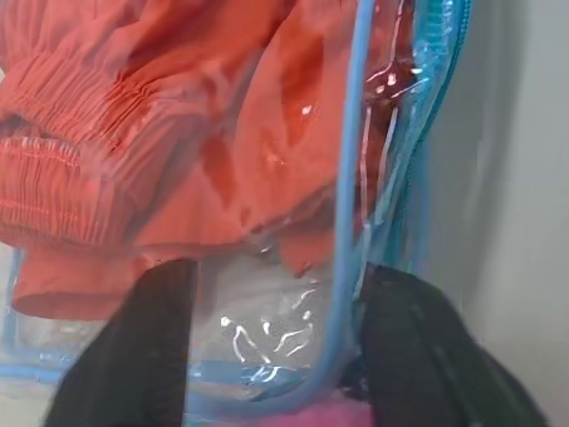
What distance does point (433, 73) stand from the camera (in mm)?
125

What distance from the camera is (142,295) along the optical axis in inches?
3.22

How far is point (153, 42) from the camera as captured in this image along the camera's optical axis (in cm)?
13.6

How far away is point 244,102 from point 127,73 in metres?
0.036

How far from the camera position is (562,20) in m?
0.135

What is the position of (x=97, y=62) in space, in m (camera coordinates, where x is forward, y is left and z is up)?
(0.140, 0.054, 0.043)

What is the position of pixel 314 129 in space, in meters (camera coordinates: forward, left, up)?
(0.118, -0.007, 0.019)

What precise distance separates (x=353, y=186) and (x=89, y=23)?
9.3 cm

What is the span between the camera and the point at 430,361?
6.9 centimetres

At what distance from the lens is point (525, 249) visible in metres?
0.126

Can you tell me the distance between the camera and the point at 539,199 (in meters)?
0.128

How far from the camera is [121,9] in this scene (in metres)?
0.139

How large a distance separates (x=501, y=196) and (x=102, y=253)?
11.1 cm

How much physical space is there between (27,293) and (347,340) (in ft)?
0.368

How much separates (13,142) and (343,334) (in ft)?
0.377

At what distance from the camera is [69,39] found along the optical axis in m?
0.143

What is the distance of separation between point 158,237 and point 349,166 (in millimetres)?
60

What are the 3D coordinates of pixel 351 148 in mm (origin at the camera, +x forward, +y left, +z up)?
(106, -14, 13)
